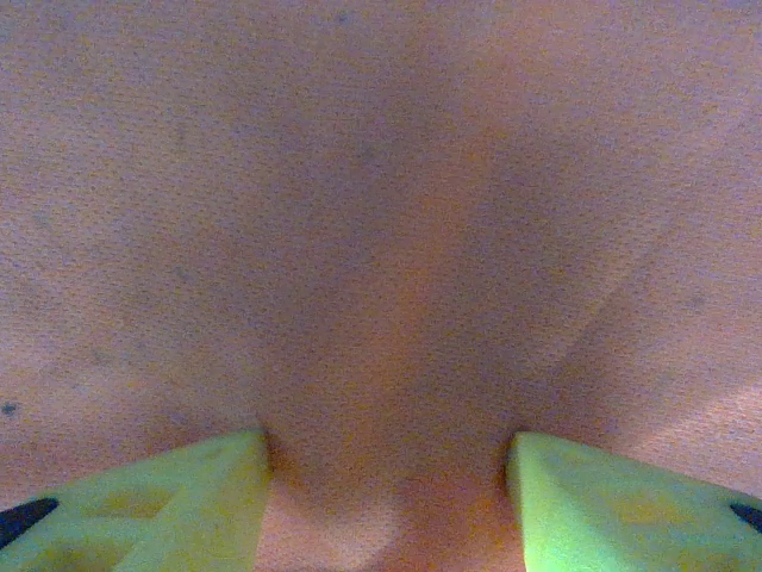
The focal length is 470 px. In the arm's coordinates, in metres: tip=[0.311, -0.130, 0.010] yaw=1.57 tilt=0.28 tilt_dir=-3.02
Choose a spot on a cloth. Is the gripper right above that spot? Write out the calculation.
Cloth: at (398, 235)
Spot straight below the gripper: (387, 451)
Offset right in the picture ≈ 0.003 m
Offset up in the picture ≈ 0.044 m
Picture right, in the arm's axes = (cos(yaw), sin(yaw)) = (cos(1.57), sin(1.57)) = (0.001, 1.000)
Picture up, in the arm's axes = (-sin(yaw), cos(yaw)) = (-1.000, 0.001)
Move = offset right · picture right + offset up · picture up = 0.003 · (0.001, 1.000) + 0.044 · (-1.000, 0.001) = (-0.044, 0.003) m
Goal = tip + move = (0.311, -0.130) + (-0.044, 0.003) = (0.267, -0.127) m
Distance to move = √((-0.044)² + 0.003²) = 0.044 m
Lined up (within 0.02 m)? 0.044 ≥ 0.02, so no
